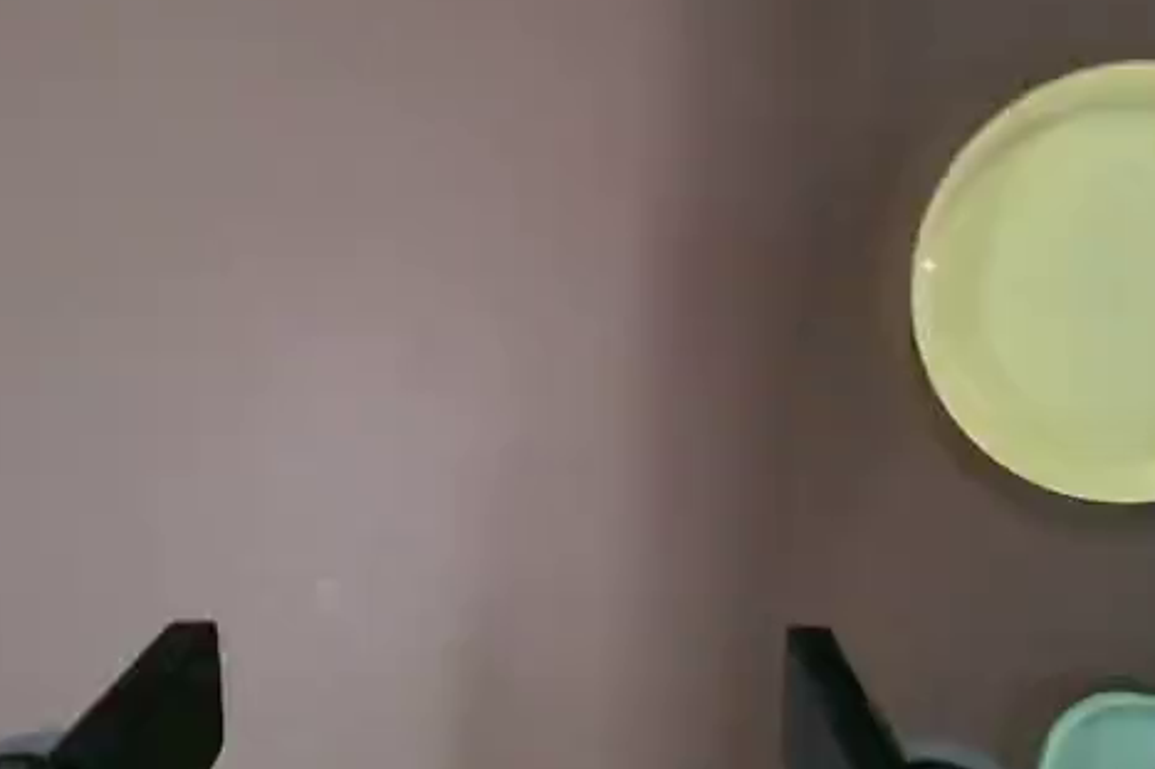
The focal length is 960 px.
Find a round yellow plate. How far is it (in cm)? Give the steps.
Position in the image: (1129, 265)
Opposite edges: (1129, 63), (1129, 500)
Apparent size = 500 - 63 = 437 px
Real size ≈ 18.8 cm
Distance = focal length × real size / apparent size = 960 × 18.8 / 437 = 41.3 cm
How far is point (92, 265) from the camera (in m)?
0.448
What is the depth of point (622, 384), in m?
0.438
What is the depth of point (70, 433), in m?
0.455
